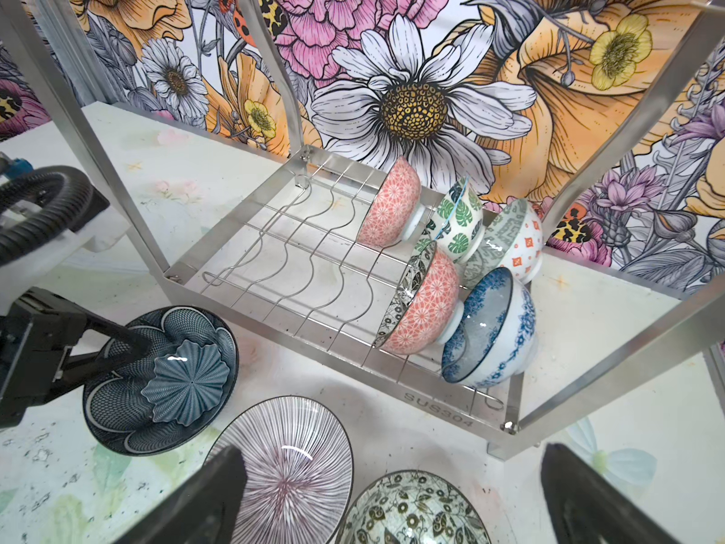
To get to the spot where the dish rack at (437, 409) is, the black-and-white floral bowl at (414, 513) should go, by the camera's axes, 2.3 cm to the right, 6.1 cm up and 3.9 cm forward.
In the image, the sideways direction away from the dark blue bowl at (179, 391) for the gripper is right.
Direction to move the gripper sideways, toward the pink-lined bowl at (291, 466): left.
